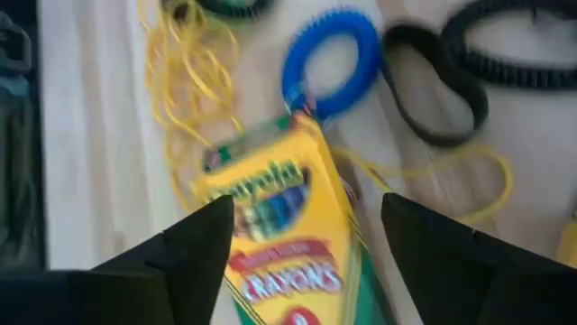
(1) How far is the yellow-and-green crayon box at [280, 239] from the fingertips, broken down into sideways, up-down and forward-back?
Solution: About 1.4 centimeters left, 3.2 centimeters down and 2.7 centimeters forward.
